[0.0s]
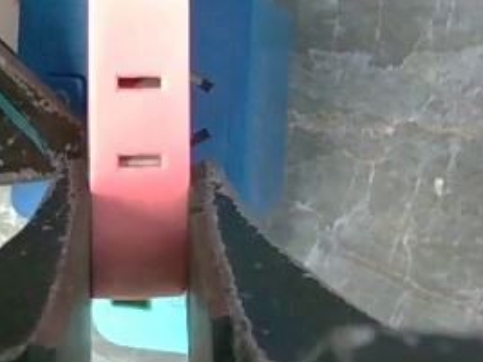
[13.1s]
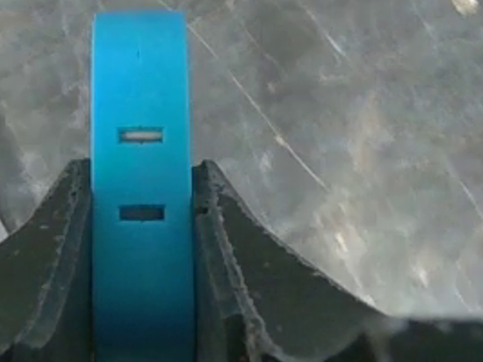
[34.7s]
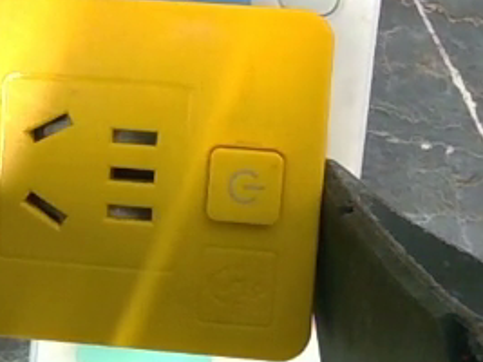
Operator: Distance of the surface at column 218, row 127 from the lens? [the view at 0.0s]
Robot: Around 182 millimetres.
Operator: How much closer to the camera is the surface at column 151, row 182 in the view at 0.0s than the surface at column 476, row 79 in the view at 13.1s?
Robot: 121 millimetres.
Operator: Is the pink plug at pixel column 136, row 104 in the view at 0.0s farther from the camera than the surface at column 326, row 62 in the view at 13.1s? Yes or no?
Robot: No.
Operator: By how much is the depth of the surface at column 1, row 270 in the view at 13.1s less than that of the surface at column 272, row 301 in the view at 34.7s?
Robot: 41 millimetres.
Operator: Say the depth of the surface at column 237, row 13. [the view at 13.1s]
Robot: Around 250 millimetres.
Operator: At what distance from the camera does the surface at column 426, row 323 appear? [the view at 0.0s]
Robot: Around 272 millimetres.
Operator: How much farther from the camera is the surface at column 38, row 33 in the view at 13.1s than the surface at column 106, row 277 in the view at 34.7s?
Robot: 124 millimetres.
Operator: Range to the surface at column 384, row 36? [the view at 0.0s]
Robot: Around 262 millimetres.
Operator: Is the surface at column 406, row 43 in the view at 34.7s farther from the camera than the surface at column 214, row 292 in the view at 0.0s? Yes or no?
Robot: Yes.
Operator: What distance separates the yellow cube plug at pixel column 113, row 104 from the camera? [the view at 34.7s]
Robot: Around 125 millimetres.
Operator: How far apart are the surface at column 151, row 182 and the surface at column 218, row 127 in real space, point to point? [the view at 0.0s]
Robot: Around 56 millimetres.
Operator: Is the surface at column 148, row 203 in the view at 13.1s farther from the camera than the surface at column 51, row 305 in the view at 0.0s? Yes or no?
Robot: Yes.
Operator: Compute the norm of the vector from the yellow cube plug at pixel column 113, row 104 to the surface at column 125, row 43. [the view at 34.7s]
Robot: Around 10 millimetres.
